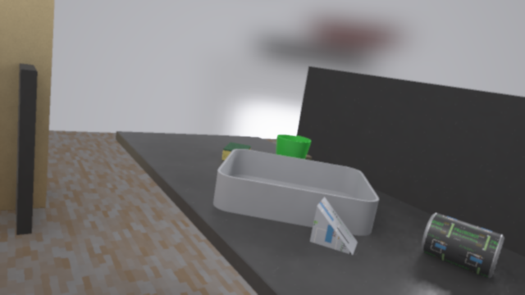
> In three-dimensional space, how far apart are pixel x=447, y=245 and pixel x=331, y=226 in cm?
about 19.2 centimeters
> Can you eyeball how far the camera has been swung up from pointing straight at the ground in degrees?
about 78 degrees
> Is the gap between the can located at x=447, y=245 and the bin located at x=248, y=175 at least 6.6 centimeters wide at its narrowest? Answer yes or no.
yes
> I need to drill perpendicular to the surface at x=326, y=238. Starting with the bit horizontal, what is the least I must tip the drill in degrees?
about 0 degrees
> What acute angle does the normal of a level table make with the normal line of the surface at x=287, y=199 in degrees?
about 90 degrees
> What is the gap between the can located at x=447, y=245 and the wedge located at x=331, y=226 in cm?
about 10.8 centimeters
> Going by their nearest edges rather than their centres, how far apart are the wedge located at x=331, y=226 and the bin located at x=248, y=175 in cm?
about 0.9 centimeters
